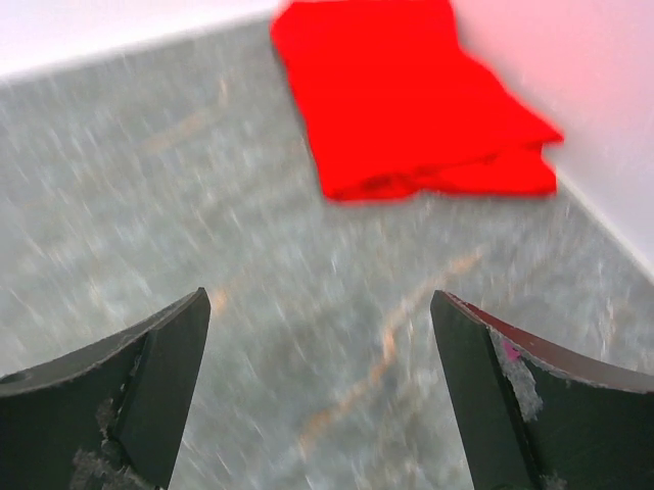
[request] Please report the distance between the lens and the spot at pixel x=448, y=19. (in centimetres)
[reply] 40.9 cm or so.
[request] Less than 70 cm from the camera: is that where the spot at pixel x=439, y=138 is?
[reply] Yes
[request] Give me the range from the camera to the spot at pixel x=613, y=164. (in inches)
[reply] Close to 11.6 in.
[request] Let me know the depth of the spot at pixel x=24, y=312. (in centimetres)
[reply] 26.3 cm.
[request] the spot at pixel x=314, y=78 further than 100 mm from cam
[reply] Yes
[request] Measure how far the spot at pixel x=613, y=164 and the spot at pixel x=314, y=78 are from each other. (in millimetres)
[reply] Just about 243 mm.
